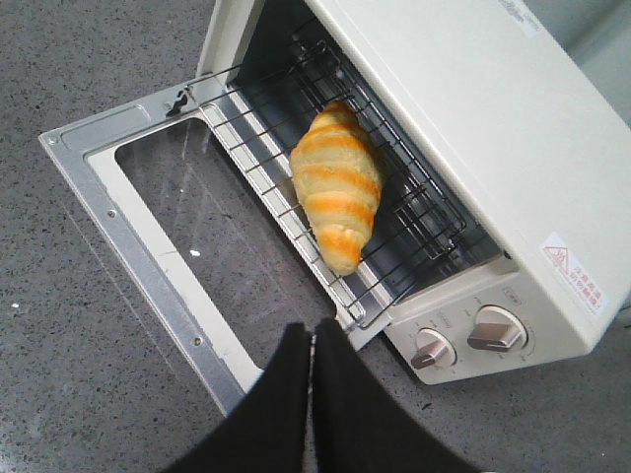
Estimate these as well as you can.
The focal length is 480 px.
> To shift the view from the oven at (494, 270) toward the golden-yellow bread at (336, 165), should the camera pan right or left?
Left
> From the camera's view, which side of the oven at (494, 270) faces away from the golden-yellow bread at (336, 165), left or right, so a sideways reach there won't hit the golden-yellow bread at (336, 165)?
Right
> If each object's y is its pixel distance from the top edge of the image, which is farther from zero, the golden-yellow bread at (336, 165) or the oven at (494, 270)?
The oven
